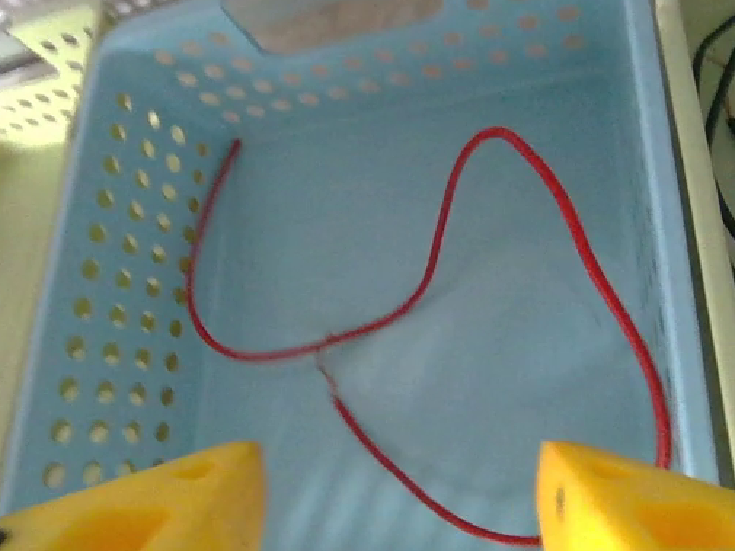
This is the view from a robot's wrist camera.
For this photo, is the blue basket at (152, 263) or the yellow basket at (690, 162) closer to the camera?
A: the blue basket B: the yellow basket
B
Guess how far the surface at (475, 121) is from the lens.
A: 0.447 meters B: 0.247 meters
B
Check whether the distance from the camera to the surface at (32, 55) is below 0.1 meters.
A: Yes B: No
B
Which is nearer in depth, the surface at (217, 131) or the surface at (357, 497)?
A: the surface at (217, 131) B: the surface at (357, 497)
B
How far off is the surface at (80, 239) from whoever took this picture?
A: 0.085 meters B: 0.053 meters C: 0.224 meters D: 0.138 meters
C
What distance is there between the blue basket at (152, 263) and the yellow basket at (690, 162)?
A: 0.303 meters B: 0.211 meters C: 0.436 meters
B
